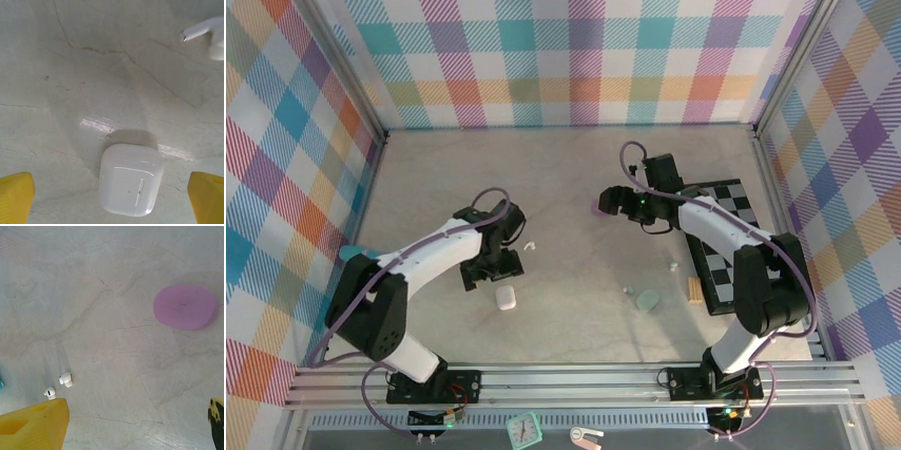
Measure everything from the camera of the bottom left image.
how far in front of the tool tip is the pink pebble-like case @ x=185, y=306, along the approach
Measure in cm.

I'd say 9.5 cm.

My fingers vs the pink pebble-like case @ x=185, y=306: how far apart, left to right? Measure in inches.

I'd say 1.7 in to the right.

